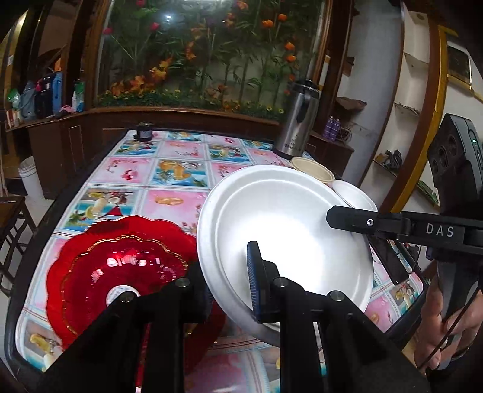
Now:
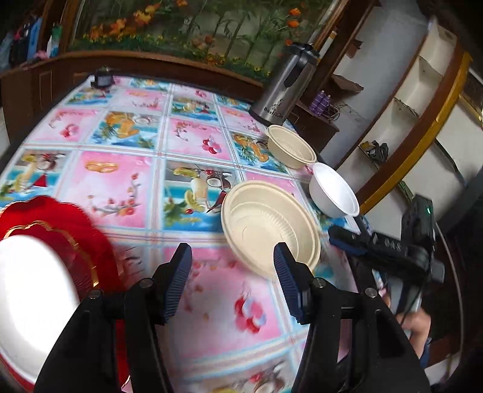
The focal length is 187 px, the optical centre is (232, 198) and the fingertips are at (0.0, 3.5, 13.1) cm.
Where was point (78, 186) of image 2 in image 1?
[152, 215]
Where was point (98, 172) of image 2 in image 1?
[168, 204]
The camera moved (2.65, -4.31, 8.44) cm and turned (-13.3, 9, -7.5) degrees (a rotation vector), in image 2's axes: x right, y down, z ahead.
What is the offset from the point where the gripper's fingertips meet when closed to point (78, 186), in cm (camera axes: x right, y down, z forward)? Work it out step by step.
In image 1: (152, 215)
Lens distortion: too large to triangulate
Depth ≈ 18.6 cm
Right of the camera ≈ -20.7 cm
Down from the camera ≈ -1.6 cm
Offset = (right, down, depth) - fingertips = (-20.7, -1.6, 18.6) - (0.0, 3.5, 13.1) = (-20.7, -5.1, 5.5) cm
Between the fingers? no
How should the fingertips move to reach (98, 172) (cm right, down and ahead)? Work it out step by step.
In image 1: (168, 204)
Lens distortion: too large to triangulate
Depth ≈ 21.5 cm
Right of the camera ≈ -19.1 cm
Down from the camera ≈ -3.7 cm
Offset = (right, down, depth) - fingertips = (-19.1, -3.7, 21.5) - (0.0, 3.5, 13.1) = (-19.1, -7.2, 8.4) cm
Between the fingers? no
